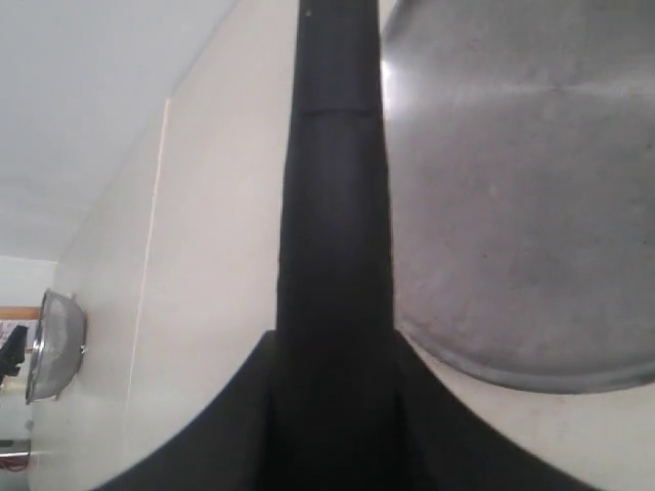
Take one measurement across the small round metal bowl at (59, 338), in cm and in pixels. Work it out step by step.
Actual span: about 18.4 cm
Edge pixels: (47, 398), (69, 298)
Span in pixels = sqrt((69 - 47)^2 + (398 - 298)^2) = 102 px
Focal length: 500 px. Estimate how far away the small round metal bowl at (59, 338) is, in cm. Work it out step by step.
Distance = focal length * actual span / span in pixels = 500 * 18.4 / 102 = 90.2 cm
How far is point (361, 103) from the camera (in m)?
0.090
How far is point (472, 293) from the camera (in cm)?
18.5
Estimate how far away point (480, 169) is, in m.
0.195
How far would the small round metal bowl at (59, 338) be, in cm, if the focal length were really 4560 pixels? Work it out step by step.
Distance = focal length * actual span / span in pixels = 4560 * 18.4 / 102 = 822.6 cm
